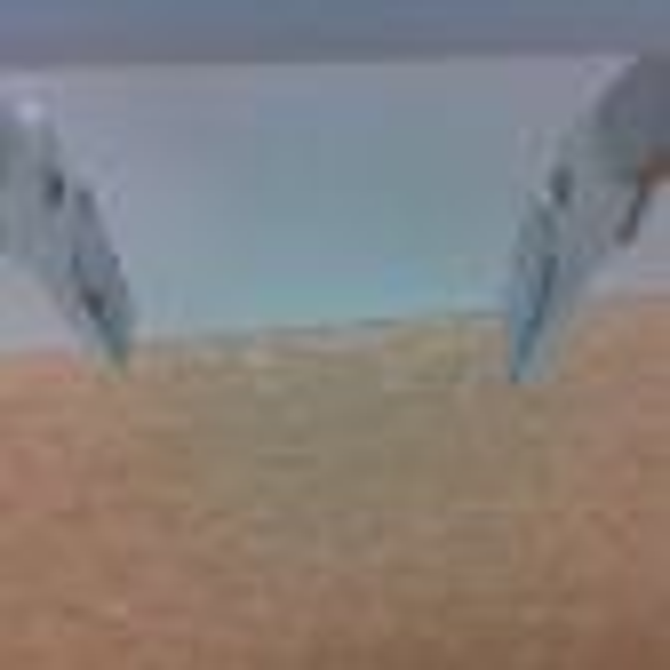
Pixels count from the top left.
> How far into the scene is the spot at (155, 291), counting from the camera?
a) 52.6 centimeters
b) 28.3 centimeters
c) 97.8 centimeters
a) 52.6 centimeters
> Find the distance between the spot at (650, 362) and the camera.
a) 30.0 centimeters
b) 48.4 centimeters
b) 48.4 centimeters
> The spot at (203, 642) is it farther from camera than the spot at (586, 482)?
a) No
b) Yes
a) No
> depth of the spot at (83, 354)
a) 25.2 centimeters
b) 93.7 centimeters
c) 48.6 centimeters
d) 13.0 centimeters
c) 48.6 centimeters
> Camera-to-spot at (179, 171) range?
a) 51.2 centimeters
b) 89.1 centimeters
a) 51.2 centimeters
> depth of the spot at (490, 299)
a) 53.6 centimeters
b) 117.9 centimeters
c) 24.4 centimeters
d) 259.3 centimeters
a) 53.6 centimeters
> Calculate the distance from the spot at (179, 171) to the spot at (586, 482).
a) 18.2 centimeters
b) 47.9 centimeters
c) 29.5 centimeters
c) 29.5 centimeters
